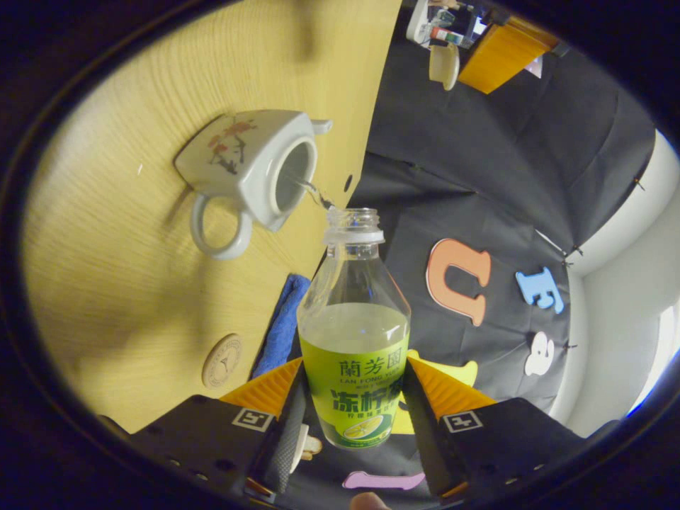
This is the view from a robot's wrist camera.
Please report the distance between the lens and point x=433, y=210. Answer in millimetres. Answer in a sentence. Point x=433, y=210 is at a depth of 678 millimetres.
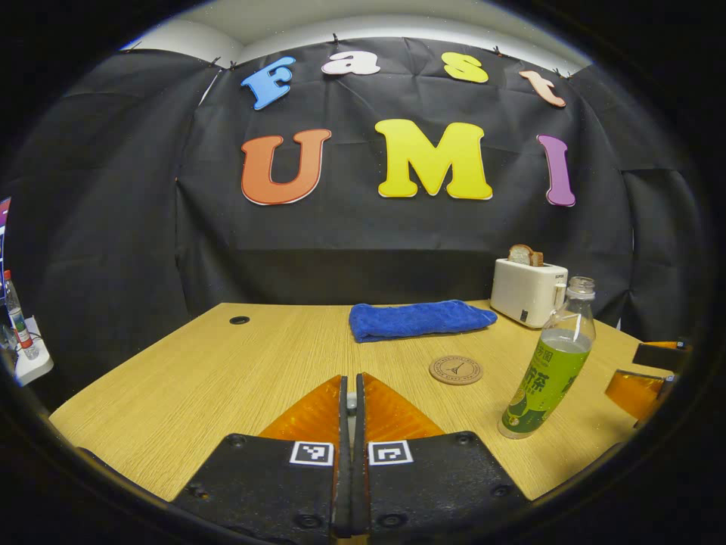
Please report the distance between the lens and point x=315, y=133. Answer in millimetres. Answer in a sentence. Point x=315, y=133 is at a depth of 644 millimetres.
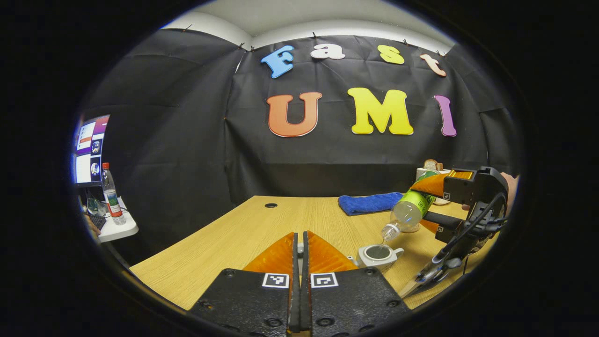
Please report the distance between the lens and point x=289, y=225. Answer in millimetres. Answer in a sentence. Point x=289, y=225 is at a depth of 425 millimetres.
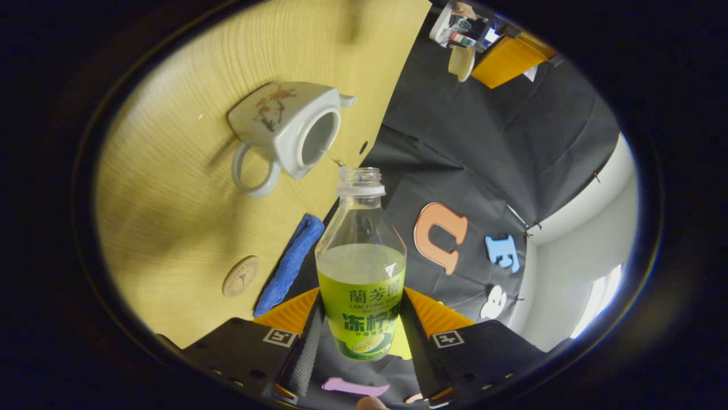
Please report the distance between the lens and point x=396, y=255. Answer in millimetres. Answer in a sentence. Point x=396, y=255 is at a depth of 101 millimetres.
